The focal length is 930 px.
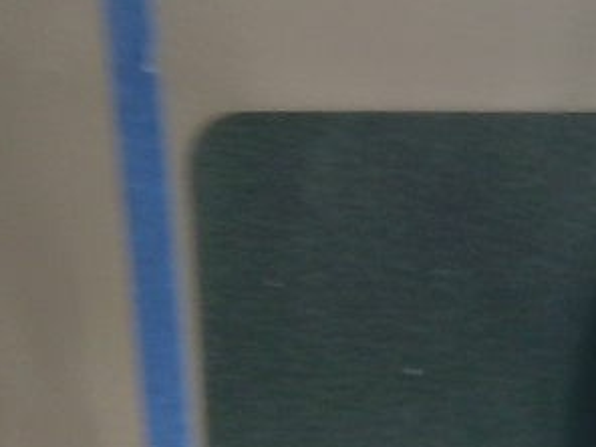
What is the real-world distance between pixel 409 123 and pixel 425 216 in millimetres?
19

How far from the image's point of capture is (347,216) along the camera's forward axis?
0.625 feet

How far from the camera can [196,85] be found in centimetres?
19.0

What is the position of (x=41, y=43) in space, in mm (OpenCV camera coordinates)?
(-51, -36, 191)

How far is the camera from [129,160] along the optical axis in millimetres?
193

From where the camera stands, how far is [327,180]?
7.48 inches

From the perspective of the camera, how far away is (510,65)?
0.600ft

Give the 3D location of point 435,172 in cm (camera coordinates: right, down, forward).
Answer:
(2.8, -1.0, 18.7)

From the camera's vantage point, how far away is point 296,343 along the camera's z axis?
0.641ft

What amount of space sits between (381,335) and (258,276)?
1.11 inches

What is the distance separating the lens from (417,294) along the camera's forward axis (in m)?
0.191

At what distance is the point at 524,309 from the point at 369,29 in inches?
2.56

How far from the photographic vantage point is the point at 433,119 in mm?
186

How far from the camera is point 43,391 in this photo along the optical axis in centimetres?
20.2

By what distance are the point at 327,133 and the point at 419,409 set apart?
0.200 feet

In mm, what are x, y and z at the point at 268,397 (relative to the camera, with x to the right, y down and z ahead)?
(-6, 37, 198)

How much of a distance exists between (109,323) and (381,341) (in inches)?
2.24

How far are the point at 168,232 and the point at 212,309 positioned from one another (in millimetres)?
18
